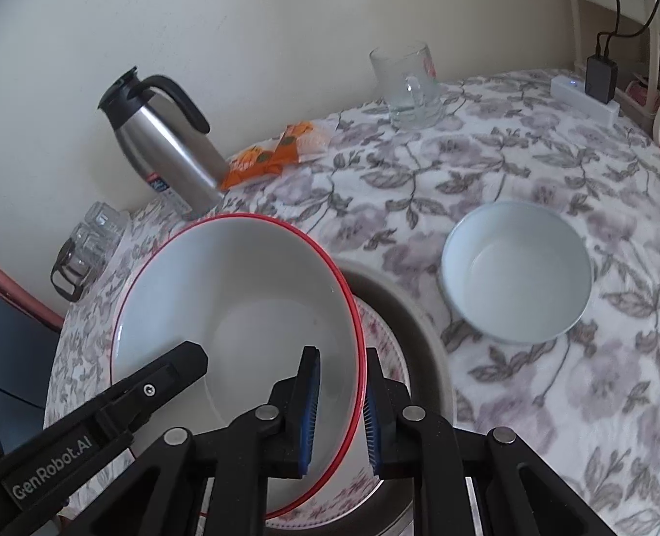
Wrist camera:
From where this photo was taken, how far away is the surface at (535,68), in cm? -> 39 cm
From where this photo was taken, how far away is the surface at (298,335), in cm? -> 14 cm
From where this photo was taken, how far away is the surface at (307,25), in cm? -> 38 cm
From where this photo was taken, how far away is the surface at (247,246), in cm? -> 13 cm
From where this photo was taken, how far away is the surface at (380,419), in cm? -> 7 cm
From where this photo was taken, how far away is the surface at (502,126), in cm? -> 32 cm
